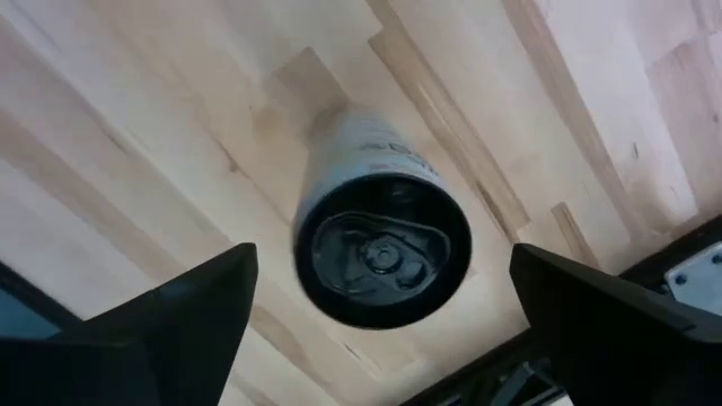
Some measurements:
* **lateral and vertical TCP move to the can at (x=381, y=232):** 0.1 inches to the left / 0.3 inches up
